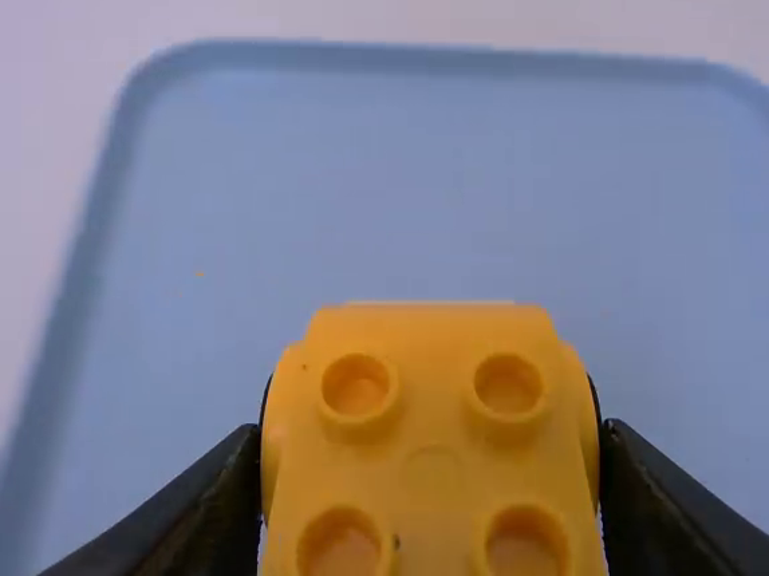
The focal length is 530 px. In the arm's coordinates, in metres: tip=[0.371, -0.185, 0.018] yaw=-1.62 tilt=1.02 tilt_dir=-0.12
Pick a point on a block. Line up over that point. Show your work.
Block: at (432, 470)
Going straight down, the gripper lands at: (434, 453)
Gap right in the image ≈ -0.003 m
Gap up in the image ≈ -0.006 m
Image right, in the arm's axes = (cos(yaw), sin(yaw)) = (cos(-1.62), sin(-1.62)) = (-0.049, -0.999)
Image up, in the arm's axes = (-sin(yaw), cos(yaw)) = (0.999, -0.049)
Move = gap right × image right + gap up × image up = -0.003 × (-0.049, -0.999) + (-0.006) × (0.999, -0.049) = (-0.006, 0.003) m
Goal = tip + move = (0.371, -0.185) + (-0.006, 0.003) = (0.365, -0.182) m
Distance to move = √((-0.006)² + 0.003²) = 0.007 m
Lined up before moving (within 0.02 m)? 0.007 < 0.02, so yes
